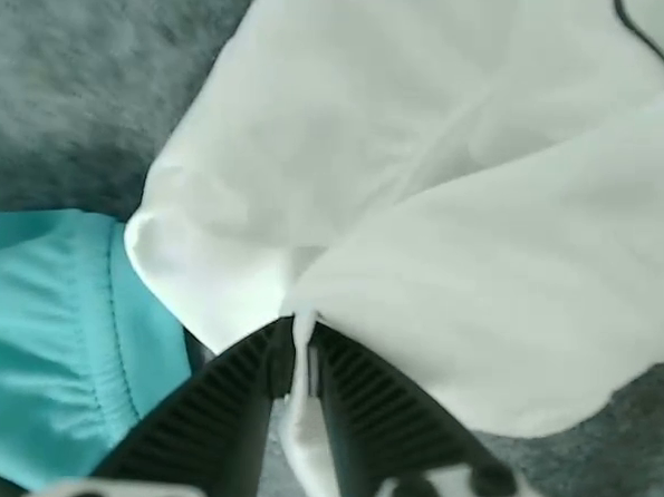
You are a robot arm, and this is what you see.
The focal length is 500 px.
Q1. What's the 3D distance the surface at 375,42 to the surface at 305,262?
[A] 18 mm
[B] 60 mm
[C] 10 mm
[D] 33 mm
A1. [B]

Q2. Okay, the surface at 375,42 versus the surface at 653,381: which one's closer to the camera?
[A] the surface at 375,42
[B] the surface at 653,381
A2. [A]

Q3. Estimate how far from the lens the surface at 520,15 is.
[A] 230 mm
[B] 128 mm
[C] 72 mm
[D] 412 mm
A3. [B]

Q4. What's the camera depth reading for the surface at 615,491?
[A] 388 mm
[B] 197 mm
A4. [B]

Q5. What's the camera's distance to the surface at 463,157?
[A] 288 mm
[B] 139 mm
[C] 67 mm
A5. [B]

